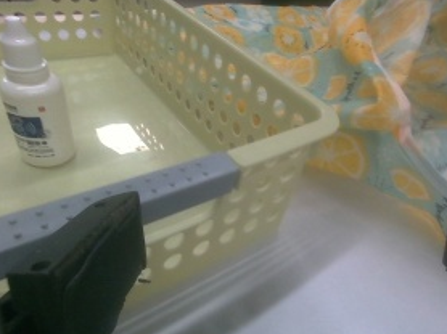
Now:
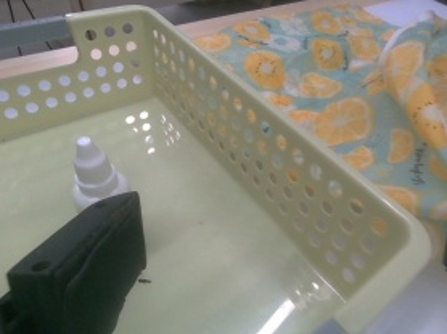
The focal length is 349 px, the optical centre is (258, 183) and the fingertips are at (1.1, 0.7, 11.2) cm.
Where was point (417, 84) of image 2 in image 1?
[354, 18]
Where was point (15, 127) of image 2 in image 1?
out of view
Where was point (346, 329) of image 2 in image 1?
[236, 160]
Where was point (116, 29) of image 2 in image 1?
out of view
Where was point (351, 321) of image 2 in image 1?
[243, 156]
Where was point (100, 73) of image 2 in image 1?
[59, 17]
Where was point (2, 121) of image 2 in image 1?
out of view
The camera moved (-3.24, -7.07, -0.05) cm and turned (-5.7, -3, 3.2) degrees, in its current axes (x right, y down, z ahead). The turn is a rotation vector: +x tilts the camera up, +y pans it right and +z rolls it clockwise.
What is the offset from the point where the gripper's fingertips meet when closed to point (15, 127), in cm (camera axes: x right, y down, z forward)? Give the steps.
Match in image 1: out of view, so can't triangulate
Depth by eye ≈ 27.7 cm
Right of the camera ≈ -19.5 cm
Down from the camera ≈ -4.5 cm
From the fingertips = (right, down, depth) - fingertips = (-19.5, -4.5, 27.7) - (1.1, 0.7, 11.2) = (-20.6, -5.2, 16.5) cm
Between the fingers? no
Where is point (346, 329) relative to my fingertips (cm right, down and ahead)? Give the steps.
Match in image 1: (236, 160)
Lens distortion: small
Corrected for the turn = (236, 160) rotated by (5.7, 3, -3.2) degrees = (252, 126)
Parallax in y = 126 - 329 = -203 px
Pixels from centre = 126 - 183 = -57 px
Depth = (focal length × move down - pixels from centre × move ahead) / parallax = (349 × (-7.07) - (-57) × (-0.05)) / (-203) = (-2467.43 - 2.85) / (-203) = -2470.28 / (-203) = 12.2 cm
Right of the camera = (x - centre x) × depth / focal length = (346 - 258) × 12.2 / 349 = 3.1 cm
Down from the camera = (y - centre y) × depth / focal length = (329 - 183) × 12.2 / 349 = 5.1 cm
From the fingertips = (right, down, depth) - fingertips = (3.1, 5.1, 12.2) - (1.1, 0.7, 11.2) = (2.0, 4.4, 1.0) cm
Between the fingers? no
